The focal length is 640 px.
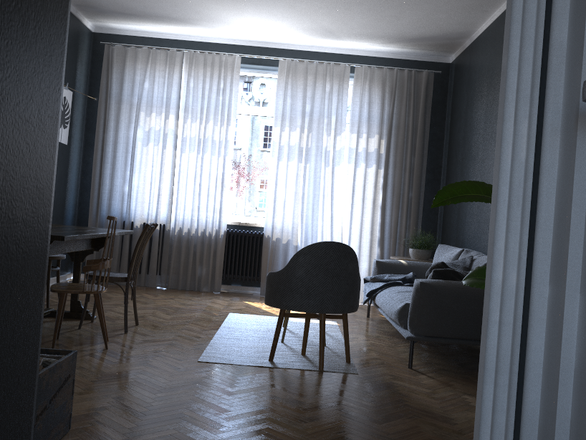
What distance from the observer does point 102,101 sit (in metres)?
7.39

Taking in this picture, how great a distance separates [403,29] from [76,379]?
16.0 ft

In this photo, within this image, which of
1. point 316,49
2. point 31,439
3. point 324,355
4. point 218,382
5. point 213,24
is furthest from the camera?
point 316,49

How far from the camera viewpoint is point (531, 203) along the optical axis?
2.72ft

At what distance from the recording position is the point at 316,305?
396cm

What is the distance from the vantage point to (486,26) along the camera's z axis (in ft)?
20.1

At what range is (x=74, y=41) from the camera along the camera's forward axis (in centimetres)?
701

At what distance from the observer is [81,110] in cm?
743

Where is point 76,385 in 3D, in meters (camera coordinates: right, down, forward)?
(-1.09, 0.84, 3.25)

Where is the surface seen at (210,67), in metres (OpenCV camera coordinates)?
(-0.96, -1.79, 7.40)

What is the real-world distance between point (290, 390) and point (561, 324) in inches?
112

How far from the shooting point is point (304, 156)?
7360 mm

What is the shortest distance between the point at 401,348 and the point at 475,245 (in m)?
1.60

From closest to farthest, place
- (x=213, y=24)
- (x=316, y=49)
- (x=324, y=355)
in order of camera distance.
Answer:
(x=324, y=355), (x=213, y=24), (x=316, y=49)

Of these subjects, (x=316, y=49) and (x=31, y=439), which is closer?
(x=31, y=439)

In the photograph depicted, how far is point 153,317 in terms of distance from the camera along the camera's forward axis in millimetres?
5406

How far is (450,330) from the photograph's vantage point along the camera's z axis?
13.6ft

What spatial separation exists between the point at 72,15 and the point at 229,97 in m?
1.89

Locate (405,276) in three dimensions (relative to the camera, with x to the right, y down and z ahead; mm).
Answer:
(997, 500, 5637)

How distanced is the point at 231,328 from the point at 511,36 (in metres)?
4.52

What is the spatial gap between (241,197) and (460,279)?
153 inches

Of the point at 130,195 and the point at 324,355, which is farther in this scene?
the point at 130,195

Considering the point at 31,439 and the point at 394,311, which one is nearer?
the point at 31,439
